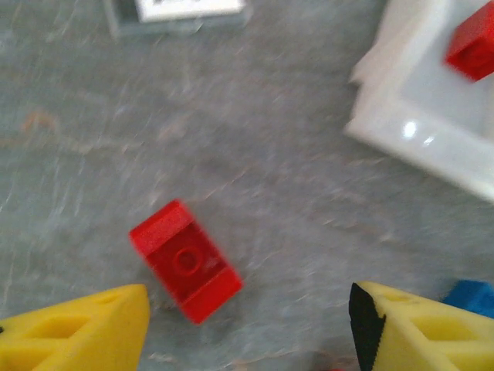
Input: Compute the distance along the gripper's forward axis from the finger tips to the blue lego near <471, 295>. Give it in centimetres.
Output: Moving straight along its axis, the tool tip reaches the level of the blue lego near <471, 295> after 7.2 cm.
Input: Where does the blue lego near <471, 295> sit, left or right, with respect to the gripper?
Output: With respect to the fingers, the blue lego near <471, 295> is located on the right.
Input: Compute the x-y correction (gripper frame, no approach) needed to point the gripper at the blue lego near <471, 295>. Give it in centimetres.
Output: In the gripper frame, pointing the fingers straight at the blue lego near <471, 295> calls for a shift of 14.0 cm to the right and 7.1 cm down.
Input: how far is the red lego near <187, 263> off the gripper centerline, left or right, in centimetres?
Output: To line the gripper up with the red lego near <187, 263>, it needs to move 3.0 cm to the left.
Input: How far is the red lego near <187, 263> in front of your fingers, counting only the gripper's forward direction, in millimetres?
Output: The approach-axis offset between the TCP and the red lego near <187, 263> is 52 mm.
